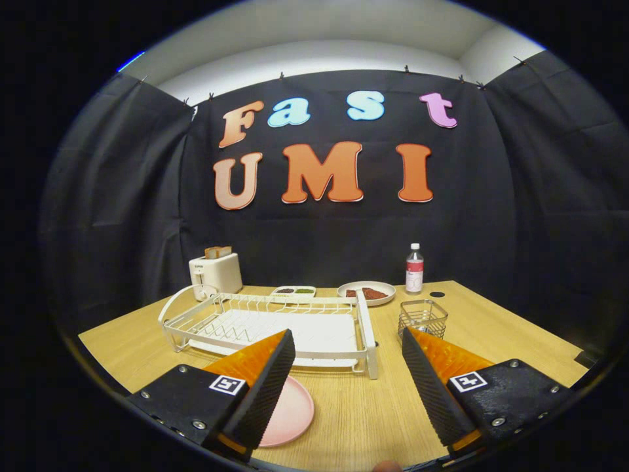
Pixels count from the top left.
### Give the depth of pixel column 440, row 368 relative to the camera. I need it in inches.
2.9 inches

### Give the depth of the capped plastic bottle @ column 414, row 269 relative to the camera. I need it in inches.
24.6 inches

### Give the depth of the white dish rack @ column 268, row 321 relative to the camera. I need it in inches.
19.0 inches

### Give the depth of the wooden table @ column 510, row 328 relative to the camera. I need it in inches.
10.8 inches

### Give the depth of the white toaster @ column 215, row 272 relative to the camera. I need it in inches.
24.4 inches

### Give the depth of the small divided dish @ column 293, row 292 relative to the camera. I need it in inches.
28.8 inches

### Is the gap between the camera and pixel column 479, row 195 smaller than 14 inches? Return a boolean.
false

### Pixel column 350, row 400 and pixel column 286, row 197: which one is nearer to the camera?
pixel column 350, row 400

